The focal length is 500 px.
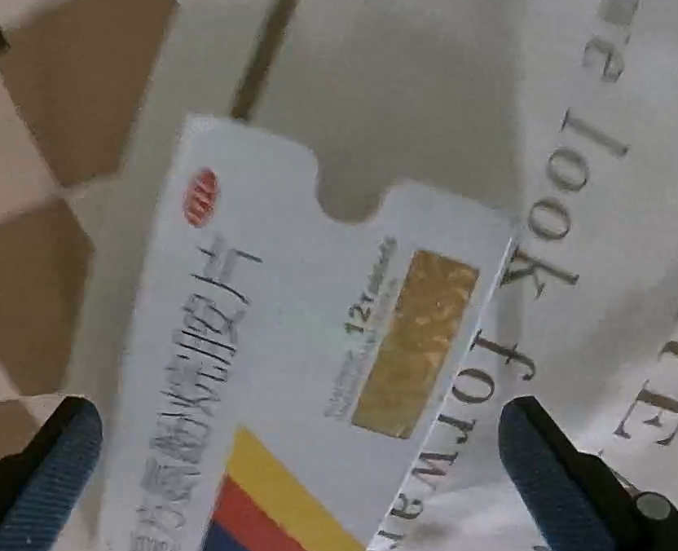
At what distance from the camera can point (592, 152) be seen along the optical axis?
4.20 inches

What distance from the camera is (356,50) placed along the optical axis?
10.6 centimetres

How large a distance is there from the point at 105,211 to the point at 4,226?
0.115 ft

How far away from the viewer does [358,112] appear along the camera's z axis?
108mm

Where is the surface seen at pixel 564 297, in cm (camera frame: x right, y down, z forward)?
(5.5, 0.6, 11.4)

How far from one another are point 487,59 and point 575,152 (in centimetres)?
3.0

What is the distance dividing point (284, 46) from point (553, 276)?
0.275 ft

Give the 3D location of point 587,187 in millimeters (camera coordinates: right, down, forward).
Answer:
(60, -20, 108)

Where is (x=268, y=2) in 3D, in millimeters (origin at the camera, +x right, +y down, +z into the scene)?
(-15, -63, 103)

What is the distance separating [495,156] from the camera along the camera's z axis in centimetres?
10.8

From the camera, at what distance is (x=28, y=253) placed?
0.121 metres

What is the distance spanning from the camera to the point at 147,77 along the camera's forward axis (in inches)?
4.27

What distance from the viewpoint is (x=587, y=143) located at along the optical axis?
0.349 ft

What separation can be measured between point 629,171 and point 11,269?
0.169m

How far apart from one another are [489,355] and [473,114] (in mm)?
57

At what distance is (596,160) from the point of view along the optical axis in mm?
107

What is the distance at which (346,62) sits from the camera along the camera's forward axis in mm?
107
